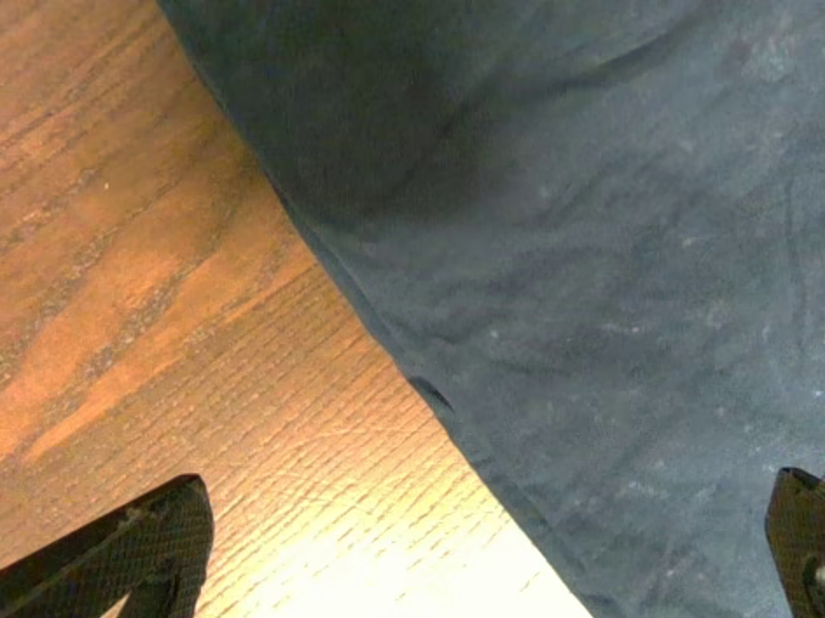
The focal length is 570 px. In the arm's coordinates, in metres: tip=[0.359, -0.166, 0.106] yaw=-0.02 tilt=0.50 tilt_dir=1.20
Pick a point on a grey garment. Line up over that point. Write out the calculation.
Grey garment: pixel (670, 215)
Where the gripper would land: (426, 420)
Error right in the picture ~ 0.089 m
Error up in the picture ~ 0.076 m
Picture right, in the arm's axes = (cos(yaw), sin(yaw)) = (cos(-0.02), sin(-0.02)) = (1.000, -0.020)
Picture up, in the arm's axes = (-sin(yaw), cos(yaw)) = (0.020, 1.000)
Move = error right * picture right + error up * picture up = 0.089 * (1.000, -0.020) + 0.076 * (0.020, 1.000) = (0.091, 0.074) m
Goal = tip + move = (0.359, -0.166) + (0.091, 0.074) = (0.450, -0.092) m
Distance to move = sqrt(0.091**2 + 0.074**2) = 0.117 m
Lined up already (within 0.02 m)? 0.117 >= 0.02, so no
